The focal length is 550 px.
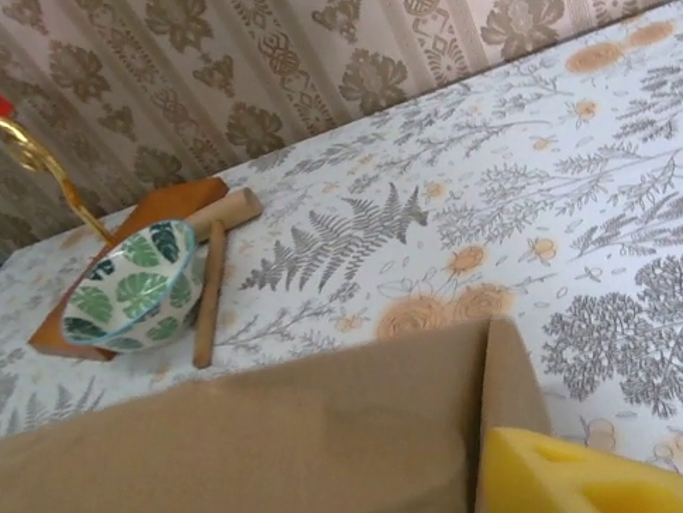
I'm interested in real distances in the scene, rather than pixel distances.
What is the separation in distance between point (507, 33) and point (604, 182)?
0.212 metres

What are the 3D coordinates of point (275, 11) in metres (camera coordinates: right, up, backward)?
(-0.060, 0.222, -0.495)

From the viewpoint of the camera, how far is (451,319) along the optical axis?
0.312 metres

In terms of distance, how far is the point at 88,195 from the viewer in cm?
70.1

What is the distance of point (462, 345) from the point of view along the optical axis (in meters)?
0.204

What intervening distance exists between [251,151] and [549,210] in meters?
0.367

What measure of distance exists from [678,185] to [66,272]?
1.974ft

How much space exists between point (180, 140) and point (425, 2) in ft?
1.000

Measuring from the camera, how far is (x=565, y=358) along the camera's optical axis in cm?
26.2

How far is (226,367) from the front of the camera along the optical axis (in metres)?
0.377

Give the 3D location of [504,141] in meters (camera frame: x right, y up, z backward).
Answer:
(0.120, 0.084, -0.403)

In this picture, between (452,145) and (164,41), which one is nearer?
(452,145)

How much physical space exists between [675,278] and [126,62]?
1.720ft

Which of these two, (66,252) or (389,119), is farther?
(66,252)

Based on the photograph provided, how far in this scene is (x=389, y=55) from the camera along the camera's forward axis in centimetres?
50.7

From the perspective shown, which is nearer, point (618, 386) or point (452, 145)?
point (618, 386)

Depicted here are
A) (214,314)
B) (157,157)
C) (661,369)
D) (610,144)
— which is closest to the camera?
(661,369)

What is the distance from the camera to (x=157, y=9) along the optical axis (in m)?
0.511

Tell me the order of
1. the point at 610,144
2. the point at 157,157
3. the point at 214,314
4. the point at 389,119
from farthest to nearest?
the point at 157,157, the point at 389,119, the point at 214,314, the point at 610,144

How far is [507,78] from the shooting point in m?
0.462

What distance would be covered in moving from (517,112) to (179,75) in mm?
338

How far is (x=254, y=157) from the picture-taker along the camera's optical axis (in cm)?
61.5

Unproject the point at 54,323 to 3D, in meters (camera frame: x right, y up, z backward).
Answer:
(-0.270, -0.063, -0.509)
